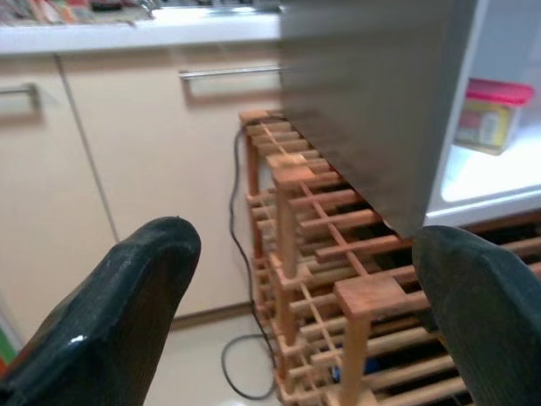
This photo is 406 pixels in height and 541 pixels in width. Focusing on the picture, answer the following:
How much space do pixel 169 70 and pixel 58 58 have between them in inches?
6.82

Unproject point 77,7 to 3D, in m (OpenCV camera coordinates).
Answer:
(-0.325, -0.329, 0.595)

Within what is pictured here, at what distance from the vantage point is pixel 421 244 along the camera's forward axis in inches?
3.89

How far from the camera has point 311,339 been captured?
1.613ft

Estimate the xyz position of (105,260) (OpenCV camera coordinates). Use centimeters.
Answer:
(-3.3, 1.2, 7.2)

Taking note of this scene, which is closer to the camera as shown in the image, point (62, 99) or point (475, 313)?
point (475, 313)

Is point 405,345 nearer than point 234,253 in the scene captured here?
Yes

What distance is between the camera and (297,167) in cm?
48.4

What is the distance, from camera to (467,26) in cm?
24.9

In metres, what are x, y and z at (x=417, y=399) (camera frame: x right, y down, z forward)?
(0.162, 0.217, 0.390)

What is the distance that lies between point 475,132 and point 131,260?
0.440 m

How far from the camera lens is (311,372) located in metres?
0.624

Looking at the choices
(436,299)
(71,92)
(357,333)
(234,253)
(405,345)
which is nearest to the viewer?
(436,299)

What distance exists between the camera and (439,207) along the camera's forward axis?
0.338m

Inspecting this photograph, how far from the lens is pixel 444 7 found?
0.242m

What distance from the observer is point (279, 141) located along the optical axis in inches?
23.30

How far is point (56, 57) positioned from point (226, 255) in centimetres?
51.7

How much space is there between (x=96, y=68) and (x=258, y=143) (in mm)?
300

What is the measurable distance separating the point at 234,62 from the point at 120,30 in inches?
7.45

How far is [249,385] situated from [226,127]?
60.8 centimetres

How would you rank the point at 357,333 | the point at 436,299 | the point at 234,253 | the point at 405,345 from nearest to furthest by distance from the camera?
the point at 436,299, the point at 357,333, the point at 405,345, the point at 234,253

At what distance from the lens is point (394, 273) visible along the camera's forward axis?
0.312 meters

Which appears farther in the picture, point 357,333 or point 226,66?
point 226,66
